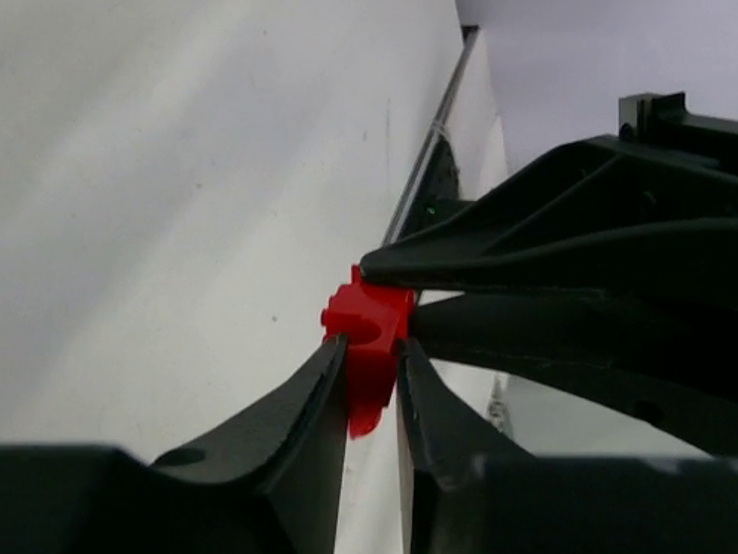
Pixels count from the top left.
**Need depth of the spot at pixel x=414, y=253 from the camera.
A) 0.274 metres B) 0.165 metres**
B) 0.165 metres

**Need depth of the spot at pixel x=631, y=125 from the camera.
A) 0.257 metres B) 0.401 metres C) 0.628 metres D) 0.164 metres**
D) 0.164 metres

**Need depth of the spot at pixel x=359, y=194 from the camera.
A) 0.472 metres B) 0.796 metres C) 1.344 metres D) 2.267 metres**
A) 0.472 metres

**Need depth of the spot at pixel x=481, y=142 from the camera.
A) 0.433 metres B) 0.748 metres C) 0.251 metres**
B) 0.748 metres

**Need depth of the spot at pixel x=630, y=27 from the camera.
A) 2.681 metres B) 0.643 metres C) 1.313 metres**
B) 0.643 metres

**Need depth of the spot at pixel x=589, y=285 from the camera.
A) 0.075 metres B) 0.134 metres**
B) 0.134 metres

